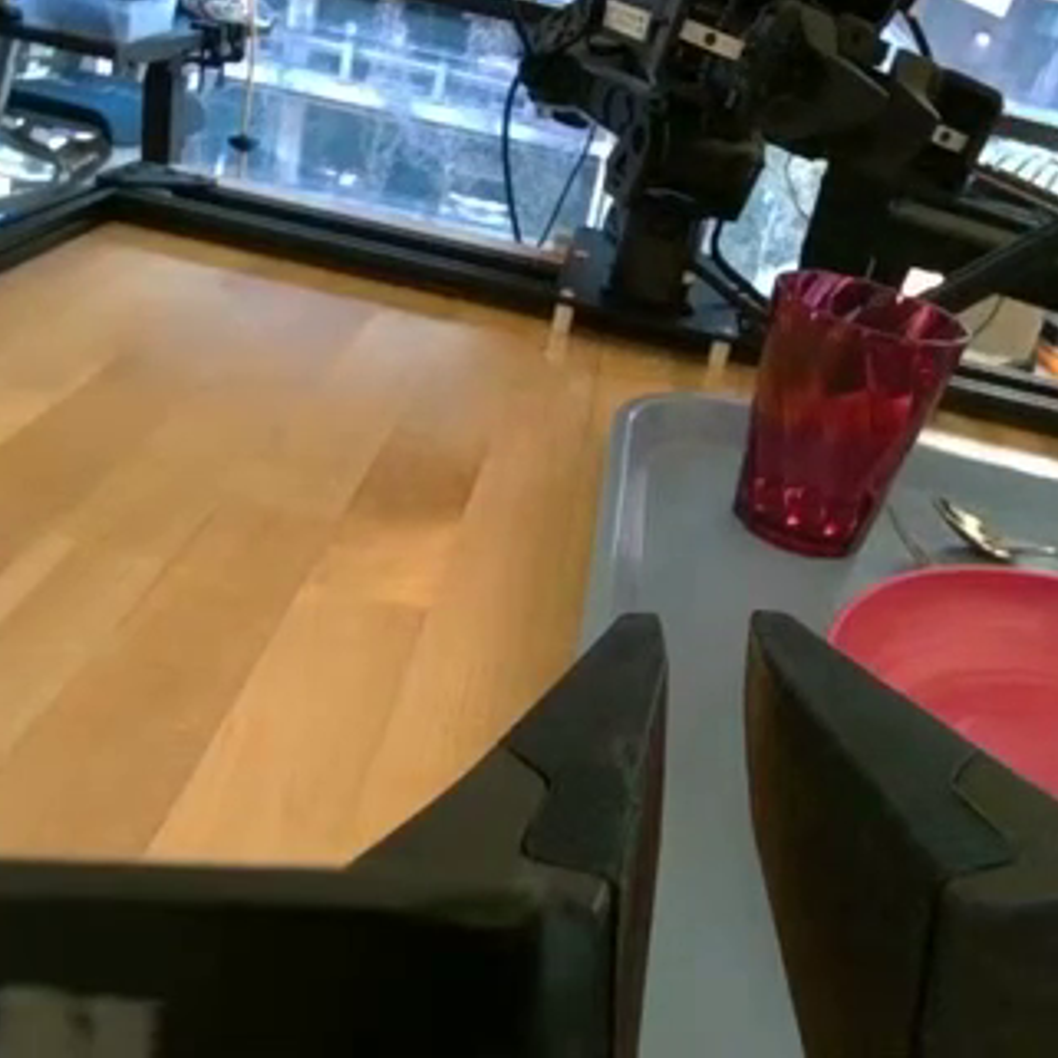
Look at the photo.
Q1. Suppose a half-photo thumbnail must exclude the cup. Which half, right or left, should it show?
[A] right [B] left
A1. B

Q2. Which side, right or left, should the arm veer to deliberately nudge the cup?
[A] right [B] left
A2. A

